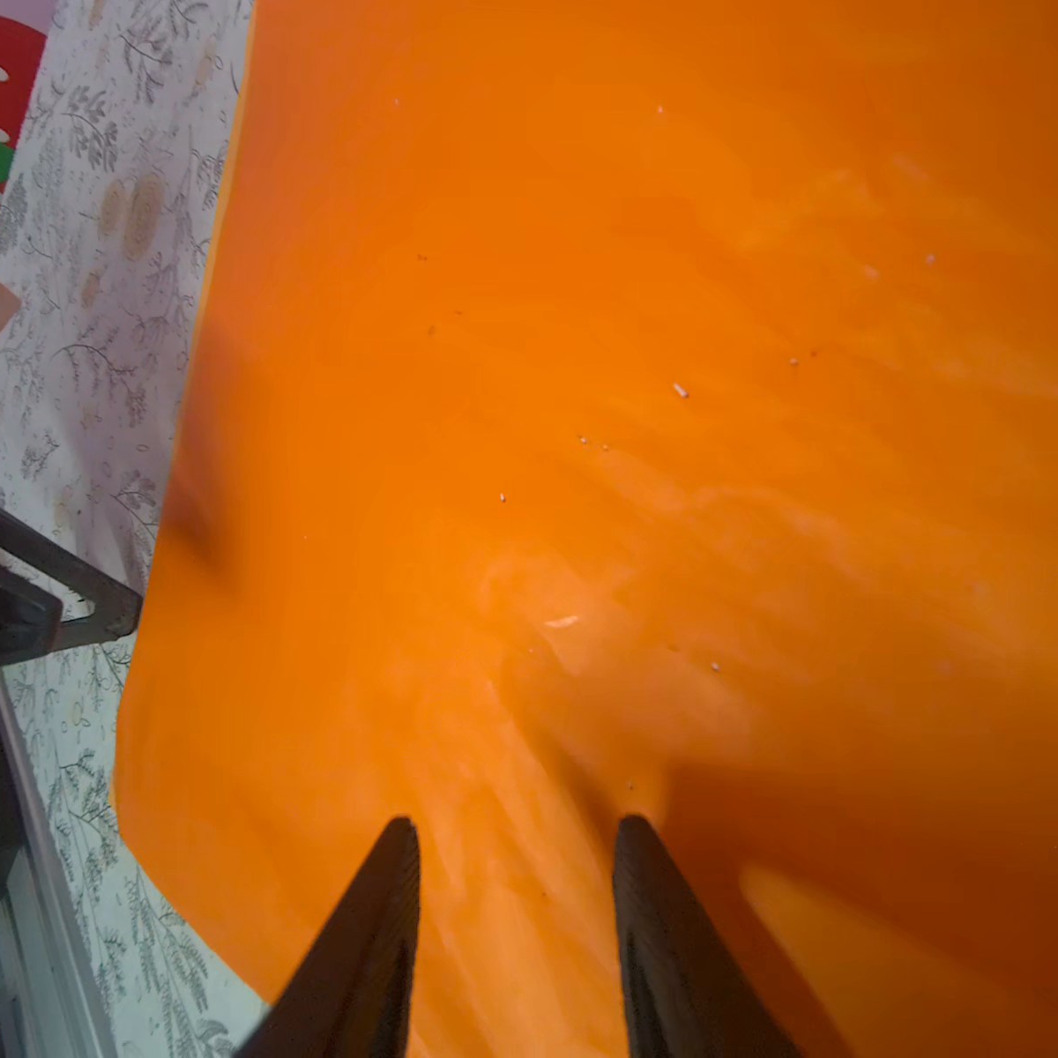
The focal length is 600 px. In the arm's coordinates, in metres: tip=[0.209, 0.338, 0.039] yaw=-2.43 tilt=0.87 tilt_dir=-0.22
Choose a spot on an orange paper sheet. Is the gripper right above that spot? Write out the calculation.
Orange paper sheet: at (770, 465)
Going straight down, the gripper lands at: (581, 819)
Error right in the image ≈ 0.040 m
Error up in the image ≈ 0.058 m
Image right, in the arm's axes = (cos(yaw), sin(yaw)) = (cos(-2.43), sin(-2.43)) = (-0.757, -0.653)
Image up, in the arm's axes = (-sin(yaw), cos(yaw)) = (0.653, -0.757)
Move = error right * image right + error up * image up = 0.040 * (-0.757, -0.653) + 0.058 * (0.653, -0.757) = (0.008, -0.070) m
New position = tip + move = (0.209, 0.338) + (0.008, -0.070) = (0.217, 0.268) m
Length of the move = sqrt(0.008^2 + (-0.070)^2) = 0.070 m
Lined up (within 0.02 m)? 0.070 >= 0.02, so no
